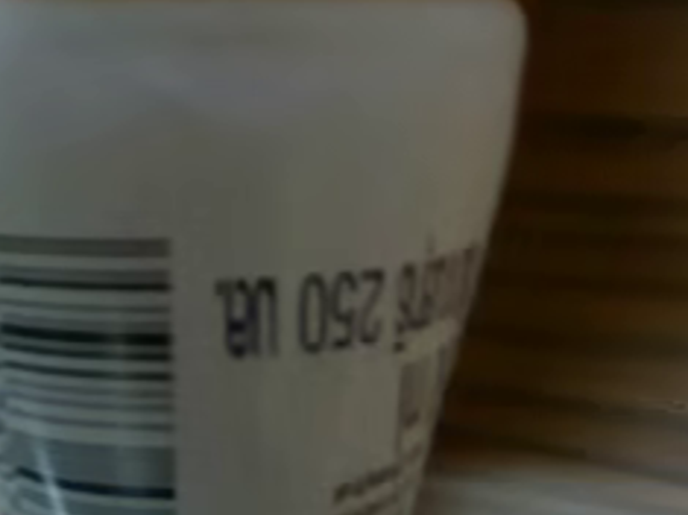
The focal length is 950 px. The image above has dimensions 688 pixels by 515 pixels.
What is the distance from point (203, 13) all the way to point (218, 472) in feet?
0.087

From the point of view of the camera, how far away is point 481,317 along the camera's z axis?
10.7cm

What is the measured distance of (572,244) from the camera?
10.3 cm

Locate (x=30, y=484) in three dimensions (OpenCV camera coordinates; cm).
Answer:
(-2.0, 1.4, 5.7)

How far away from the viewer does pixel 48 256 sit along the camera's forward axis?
0.177 ft

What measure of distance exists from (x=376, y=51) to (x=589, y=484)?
6.8cm

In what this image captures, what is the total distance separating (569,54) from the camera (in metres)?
0.099

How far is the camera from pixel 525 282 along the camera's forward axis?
0.105m

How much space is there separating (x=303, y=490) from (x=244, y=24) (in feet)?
0.091

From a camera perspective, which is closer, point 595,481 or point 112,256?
point 112,256

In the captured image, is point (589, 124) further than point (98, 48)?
Yes

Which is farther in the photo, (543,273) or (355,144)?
(543,273)

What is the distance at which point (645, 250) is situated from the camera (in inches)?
3.99

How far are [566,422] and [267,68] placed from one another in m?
0.066

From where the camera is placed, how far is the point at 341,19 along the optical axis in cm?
5.6

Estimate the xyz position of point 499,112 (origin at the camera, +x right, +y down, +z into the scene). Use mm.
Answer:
(10, -9, 66)

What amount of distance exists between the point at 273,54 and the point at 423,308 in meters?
0.019

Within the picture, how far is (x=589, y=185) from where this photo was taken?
10.1 centimetres

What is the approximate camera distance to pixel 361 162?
0.187 feet

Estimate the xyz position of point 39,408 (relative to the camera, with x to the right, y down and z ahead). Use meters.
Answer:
(-0.019, 0.009, 0.056)
